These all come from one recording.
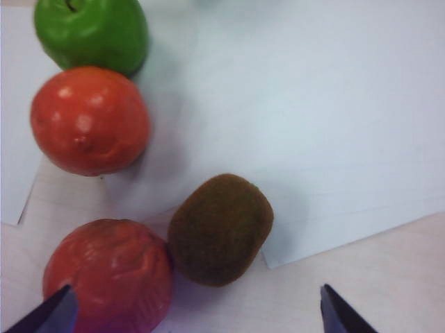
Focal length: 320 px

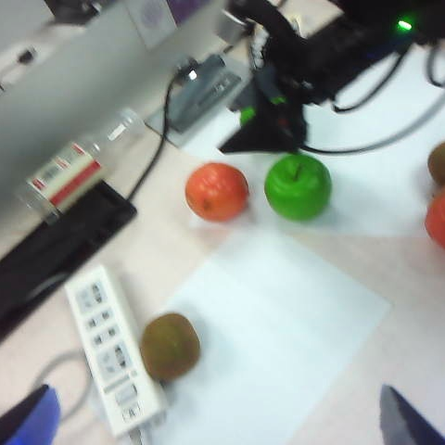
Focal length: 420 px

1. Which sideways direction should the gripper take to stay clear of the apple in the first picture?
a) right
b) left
a)
